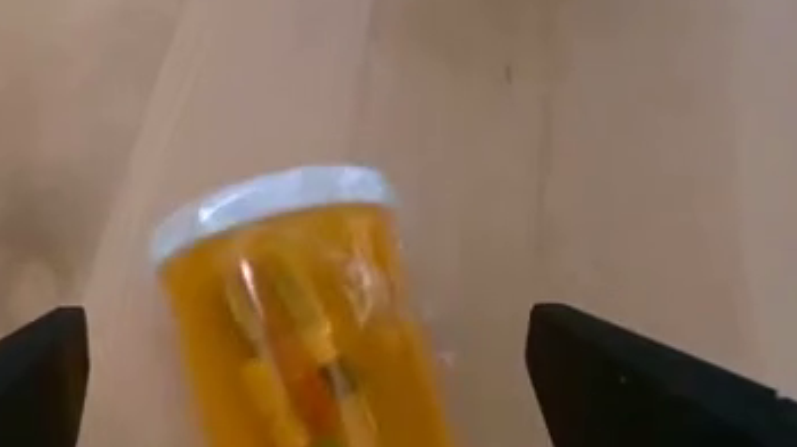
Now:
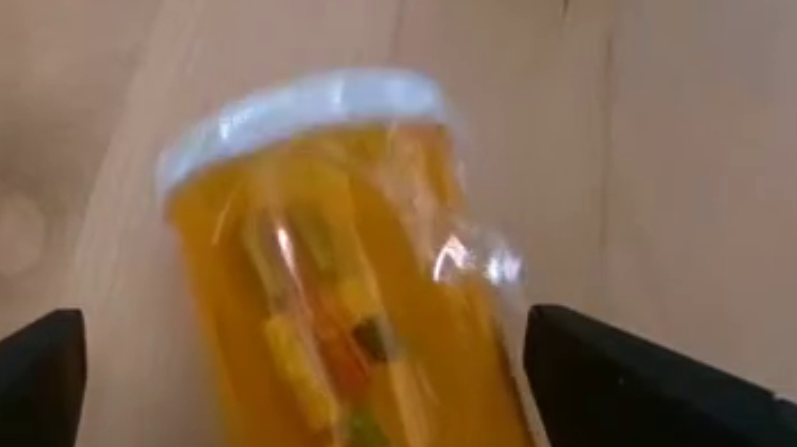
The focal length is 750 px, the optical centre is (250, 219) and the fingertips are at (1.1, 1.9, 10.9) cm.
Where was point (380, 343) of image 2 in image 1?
[334, 385]
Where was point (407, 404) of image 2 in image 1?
[355, 436]
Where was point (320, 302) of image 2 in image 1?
[289, 351]
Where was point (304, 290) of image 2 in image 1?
[275, 342]
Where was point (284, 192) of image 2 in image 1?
[256, 262]
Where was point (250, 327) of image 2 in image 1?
[230, 371]
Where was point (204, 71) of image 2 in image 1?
[191, 145]
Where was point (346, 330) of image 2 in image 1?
[311, 373]
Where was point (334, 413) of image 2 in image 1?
[302, 442]
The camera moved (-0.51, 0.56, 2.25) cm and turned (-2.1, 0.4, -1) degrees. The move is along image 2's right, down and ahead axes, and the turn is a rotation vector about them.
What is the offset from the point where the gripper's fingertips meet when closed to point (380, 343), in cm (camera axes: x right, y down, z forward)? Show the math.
In image 1: (334, 385)
Lens distortion: small
Corrected for the turn = (334, 385) rotated by (2.1, -0.4, 1) degrees = (325, 358)
Disparity in x = 325 - 380 = -55 px
Pixels from centre = 325 - 250 = 75 px
Depth = (focal length × move right - pixels from centre × move ahead) / disparity = (750 × (-0.51) - 75 × 2.25) / (-55) = (-382.5 - 168.75) / (-55) = -551.25 / (-55) = 10.0 cm
Right of the camera = (x - centre x) × depth / focal length = (380 - 250) × 10.0 / 750 = 1.7 cm
Down from the camera = (y - centre y) × depth / focal length = (343 - 219) × 10.0 / 750 = 1.7 cm
From the fingertips = (right, down, depth) - fingertips = (1.7, 1.7, 10.0) - (1.1, 1.9, 10.9) = (0.6, -0.2, -0.9) cm
Would the fingertips close on that exact spot? yes
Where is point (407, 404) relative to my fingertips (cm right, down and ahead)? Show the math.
In image 1: (355, 436)
Lens distortion: small
Corrected for the turn = (355, 436) rotated by (2.1, -0.4, 1) degrees = (345, 408)
Disparity in x = 345 - 407 = -62 px
Pixels from centre = 345 - 250 = 95 px
Depth = (focal length × move right - pixels from centre × move ahead) / disparity = (750 × (-0.51) - 95 × 2.25) / (-62) = (-382.5 - 213.75) / (-62) = -596.25 / (-62) = 9.6 cm
Right of the camera = (x - centre x) × depth / focal length = (407 - 250) × 9.6 / 750 = 2.0 cm
Down from the camera = (y - centre y) × depth / focal length = (404 - 219) × 9.6 / 750 = 2.4 cm
From the fingertips = (right, down, depth) - fingertips = (2.0, 2.4, 9.6) - (1.1, 1.9, 10.9) = (0.9, 0.5, -1.3) cm
Would the fingertips close on that exact spot? yes
